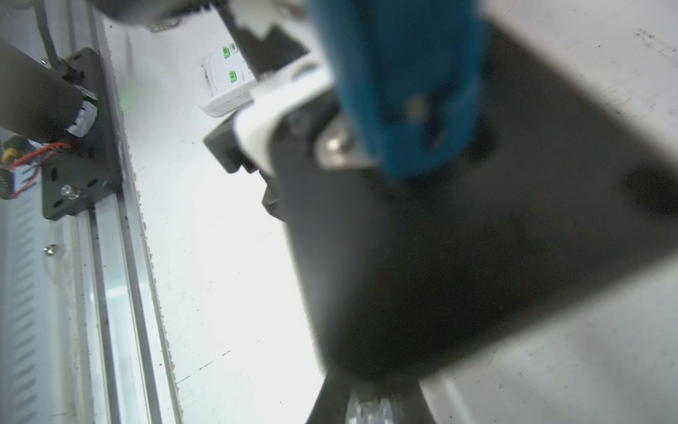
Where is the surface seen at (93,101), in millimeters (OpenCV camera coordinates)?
(-277, -118, 243)

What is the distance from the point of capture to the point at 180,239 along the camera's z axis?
0.193m

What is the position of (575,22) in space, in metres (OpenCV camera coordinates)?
(0.165, -0.150, 0.185)

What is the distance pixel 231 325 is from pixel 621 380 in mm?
232

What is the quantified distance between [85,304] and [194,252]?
0.099m

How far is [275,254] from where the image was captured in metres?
0.176

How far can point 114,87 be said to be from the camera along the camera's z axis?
0.263 m

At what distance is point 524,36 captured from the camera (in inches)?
7.45

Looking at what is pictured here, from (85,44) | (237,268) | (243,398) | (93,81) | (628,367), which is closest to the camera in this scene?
(628,367)

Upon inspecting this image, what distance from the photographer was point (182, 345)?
168 millimetres

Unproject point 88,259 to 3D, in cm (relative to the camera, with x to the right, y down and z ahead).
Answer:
(-23.9, 2.9, 20.4)

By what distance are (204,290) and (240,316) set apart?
37 mm

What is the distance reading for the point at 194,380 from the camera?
0.526 feet

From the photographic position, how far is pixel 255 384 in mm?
153

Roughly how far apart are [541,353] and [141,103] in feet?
1.303

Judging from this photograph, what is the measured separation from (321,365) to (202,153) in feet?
0.656

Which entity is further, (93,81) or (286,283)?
(93,81)

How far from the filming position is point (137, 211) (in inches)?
8.27

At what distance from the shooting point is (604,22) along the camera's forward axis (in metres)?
0.181

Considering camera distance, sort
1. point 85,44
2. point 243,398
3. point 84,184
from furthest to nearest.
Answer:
1. point 85,44
2. point 84,184
3. point 243,398

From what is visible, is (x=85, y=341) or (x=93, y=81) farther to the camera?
(x=93, y=81)

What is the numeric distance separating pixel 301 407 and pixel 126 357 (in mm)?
141

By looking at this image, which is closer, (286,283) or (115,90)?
(286,283)
